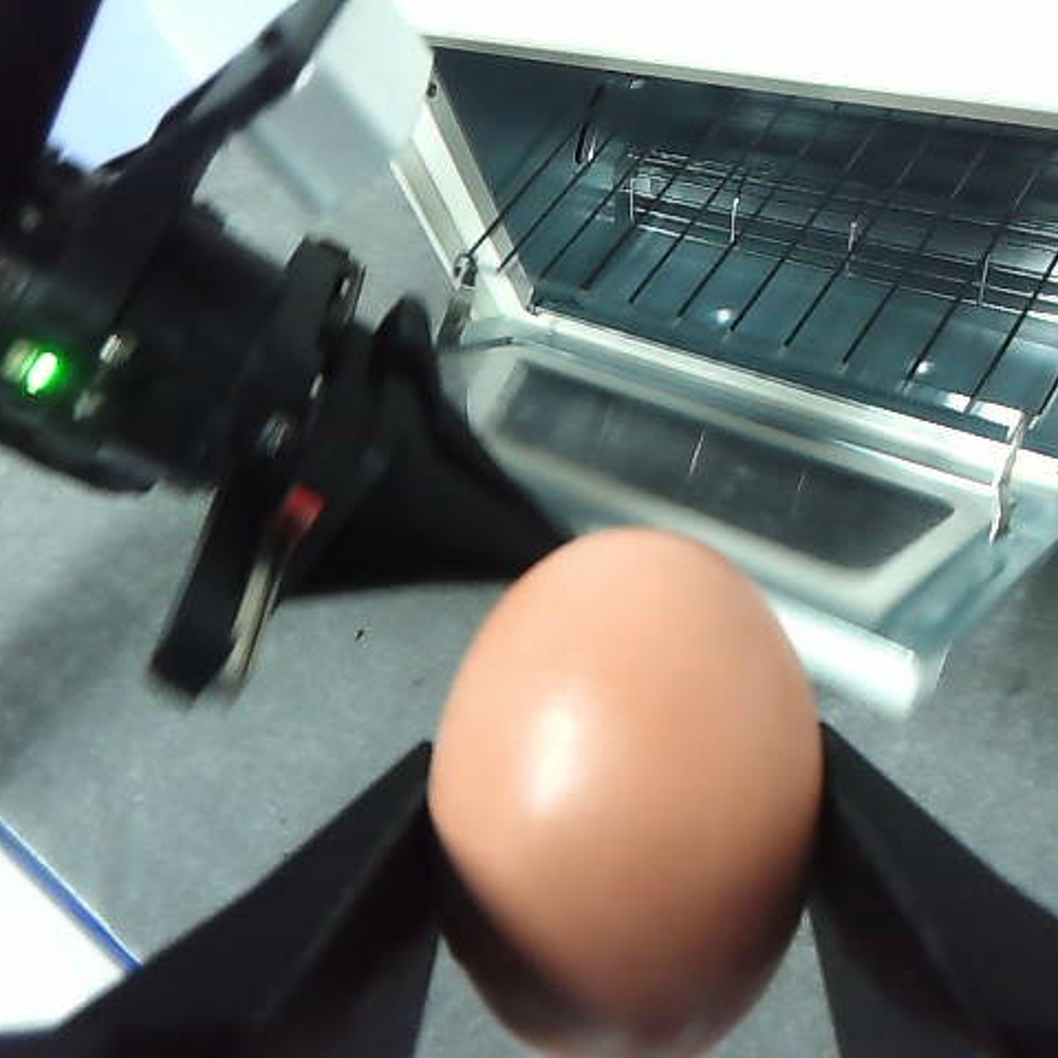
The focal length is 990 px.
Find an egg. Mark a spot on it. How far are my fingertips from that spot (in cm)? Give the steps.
Where the fingertips would meet: at (627, 764), depth ≈ 12.3 cm
Egg: at (629, 761), depth ≈ 8.9 cm
Ahead = object depth − fingertip depth = 8.9 − 12.3 = -3.4 cm
Right of the fingertips ≈ 0.0 cm
Down from the fingertips ≈ -0.8 cm
Straight-line distance = √(ahead² + right² + down²) = √((-3.4)² + 0.0² + (-0.8)²) = 3.5 cm
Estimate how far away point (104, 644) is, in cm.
49.4
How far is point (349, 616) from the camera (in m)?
0.464
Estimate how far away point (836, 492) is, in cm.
43.1
